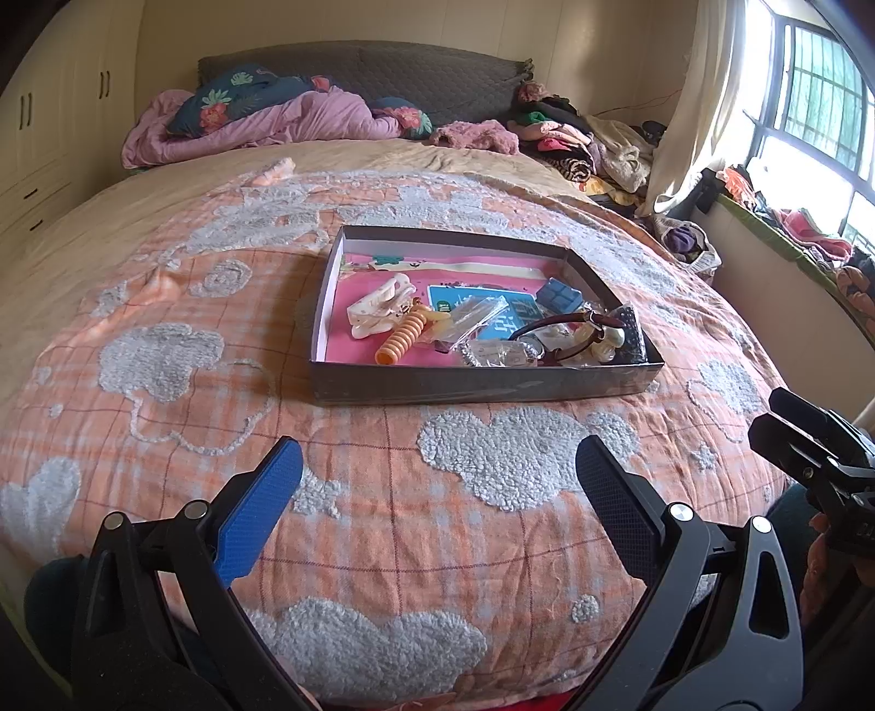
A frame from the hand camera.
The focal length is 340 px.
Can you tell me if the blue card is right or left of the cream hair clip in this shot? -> right
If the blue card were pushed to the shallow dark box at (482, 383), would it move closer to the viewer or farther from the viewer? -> closer
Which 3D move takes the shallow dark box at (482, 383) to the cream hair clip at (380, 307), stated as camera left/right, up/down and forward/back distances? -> left 3.0 in; up 2.3 in; forward 1.5 in
